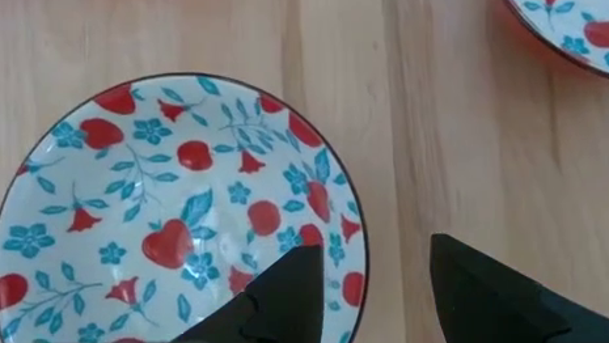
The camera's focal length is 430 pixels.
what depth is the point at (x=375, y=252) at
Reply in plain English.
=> Depth: 17.9cm.
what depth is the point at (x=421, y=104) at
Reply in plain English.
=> Depth: 18.5cm.
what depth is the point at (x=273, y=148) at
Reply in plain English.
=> Depth: 15.5cm.
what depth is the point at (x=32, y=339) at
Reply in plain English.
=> Depth: 13.9cm.
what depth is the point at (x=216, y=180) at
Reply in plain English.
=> Depth: 17.5cm.
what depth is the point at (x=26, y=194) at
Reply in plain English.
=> Depth: 14.2cm.
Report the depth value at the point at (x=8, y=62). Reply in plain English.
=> It's about 20.5cm away.
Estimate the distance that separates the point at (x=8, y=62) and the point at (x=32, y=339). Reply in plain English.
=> Best guess: 13.4cm.
